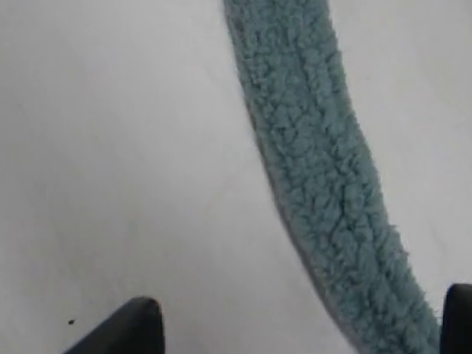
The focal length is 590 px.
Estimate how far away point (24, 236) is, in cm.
19.2
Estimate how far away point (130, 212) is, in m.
0.20
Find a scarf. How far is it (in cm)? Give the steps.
Pixel: (310, 148)
Opposite edges: (279, 209), (376, 176)
Size in pixels = √((376 - 279)² + (209 - 176)²) = 102 px
Real size ≈ 3.5 cm
Distance = focal length × real size / size in pixels = 590 × 3.5 / 102 = 20.2 cm
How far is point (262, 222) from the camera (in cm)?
20.0
